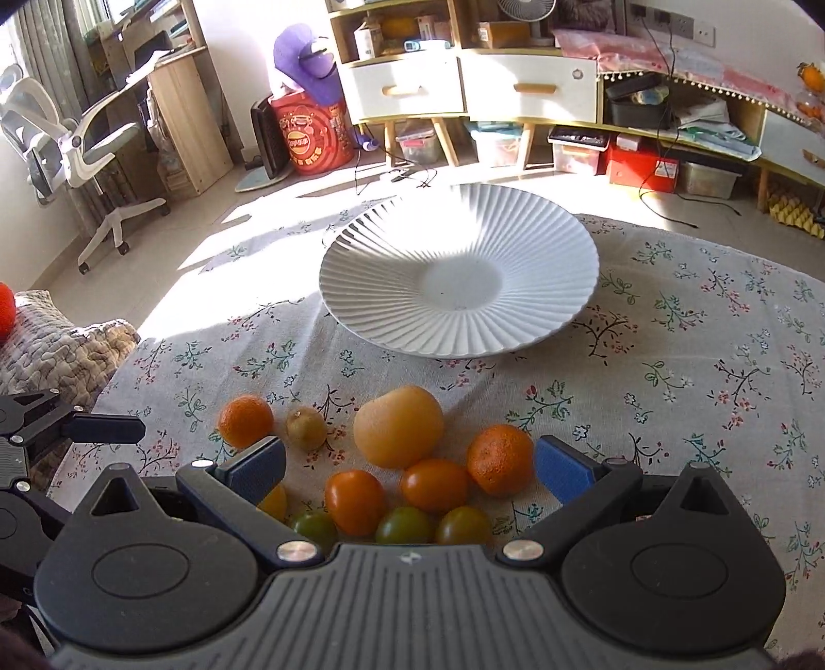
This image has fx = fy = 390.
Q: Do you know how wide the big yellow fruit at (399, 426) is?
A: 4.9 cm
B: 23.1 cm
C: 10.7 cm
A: A
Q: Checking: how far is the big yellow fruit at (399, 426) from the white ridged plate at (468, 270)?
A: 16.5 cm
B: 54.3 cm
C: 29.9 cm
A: A
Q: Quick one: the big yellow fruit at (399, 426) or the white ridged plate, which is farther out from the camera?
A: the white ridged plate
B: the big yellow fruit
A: A
